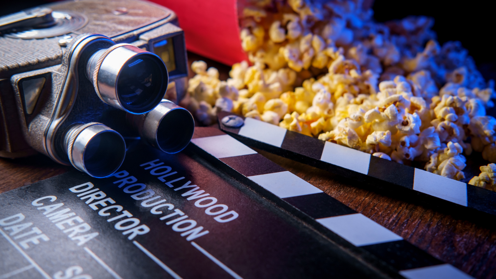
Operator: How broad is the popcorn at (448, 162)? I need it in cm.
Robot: 2.0
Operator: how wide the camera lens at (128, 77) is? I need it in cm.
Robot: 2.9
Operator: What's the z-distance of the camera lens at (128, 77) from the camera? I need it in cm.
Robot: 23.7
